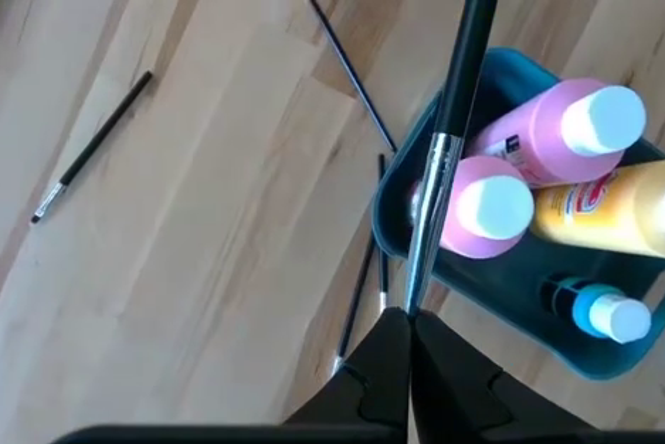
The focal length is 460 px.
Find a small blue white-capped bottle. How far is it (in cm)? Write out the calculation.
Pixel: (591, 304)
Edges: (587, 333), (601, 284)
Span in the image = sqrt((601 - 587)**2 + (333 - 284)**2) = 51 px
Physical span ~ 3.3 cm
Depth = focal length * physical span / span in the image = 460 * 3.3 / 51 = 29.8 cm
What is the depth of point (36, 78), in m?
0.33
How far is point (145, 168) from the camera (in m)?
0.34
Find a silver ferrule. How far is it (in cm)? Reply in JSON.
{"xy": [445, 148], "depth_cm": 9.4}
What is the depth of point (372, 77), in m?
0.34
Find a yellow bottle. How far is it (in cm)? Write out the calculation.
Pixel: (657, 207)
Edges: (642, 165), (642, 254)
Span in the image = 254 - 165 = 89 px
Physical span ~ 4.5 cm
Depth = focal length * physical span / span in the image = 460 * 4.5 / 89 = 23.3 cm
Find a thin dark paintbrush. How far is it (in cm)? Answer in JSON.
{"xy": [143, 80], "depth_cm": 33.3}
